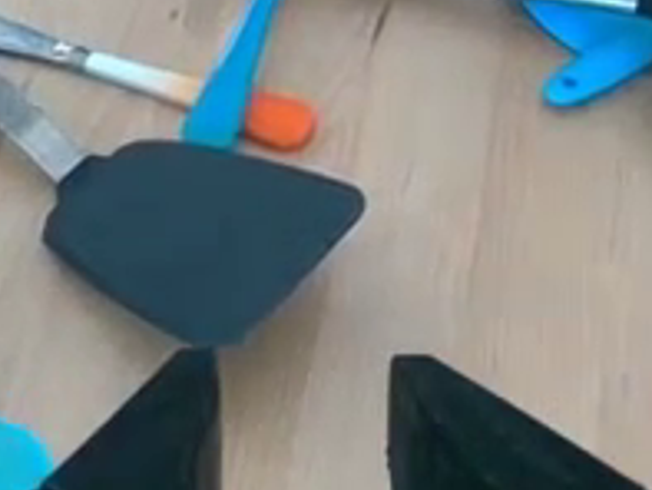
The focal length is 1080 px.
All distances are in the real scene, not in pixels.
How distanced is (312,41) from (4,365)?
0.185 m

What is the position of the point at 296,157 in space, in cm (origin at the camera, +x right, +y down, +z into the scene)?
(-1.3, -3.4, 41.6)

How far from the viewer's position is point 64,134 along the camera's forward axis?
0.423 m

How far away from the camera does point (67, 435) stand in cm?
35.2

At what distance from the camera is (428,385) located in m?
0.098

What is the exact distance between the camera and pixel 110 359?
36.8 cm

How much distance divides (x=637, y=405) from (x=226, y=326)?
137mm

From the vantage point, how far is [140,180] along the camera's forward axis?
0.391 metres

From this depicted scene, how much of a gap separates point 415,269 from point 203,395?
0.297m

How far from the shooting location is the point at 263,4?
44.2 cm

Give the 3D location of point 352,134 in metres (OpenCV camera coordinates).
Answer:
(0.009, -0.044, 0.422)

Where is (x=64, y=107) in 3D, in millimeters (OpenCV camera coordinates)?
(-108, -57, 431)

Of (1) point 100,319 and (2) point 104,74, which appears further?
(2) point 104,74

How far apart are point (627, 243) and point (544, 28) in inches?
4.15

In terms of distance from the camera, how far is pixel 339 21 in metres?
0.454

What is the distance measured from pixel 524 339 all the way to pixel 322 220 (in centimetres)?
8.3

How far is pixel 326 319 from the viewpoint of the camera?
0.376 meters

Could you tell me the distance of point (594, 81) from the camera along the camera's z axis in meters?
0.426

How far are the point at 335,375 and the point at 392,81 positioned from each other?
0.133 m
